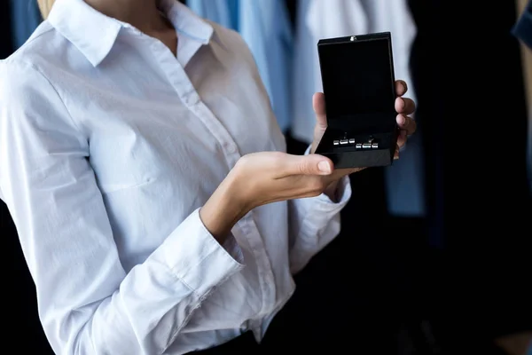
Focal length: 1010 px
Operator: Say how far the spot at pixel column 34, row 218 is from the spot at pixel column 167, row 142.
A) 812 mm
B) 474 mm
C) 276 mm
D) 161 mm
Robot: D
Operator: At what distance from the camera does the rolled sleeve cuff located at column 199, row 256 appear?
A) 1542 mm
B) 416 mm
C) 997 mm
D) 644 mm
Robot: C
Operator: Tell me the distance from the viewpoint to the black jewelry box.
A) 1874 mm
B) 1107 mm
C) 654 mm
Robot: B
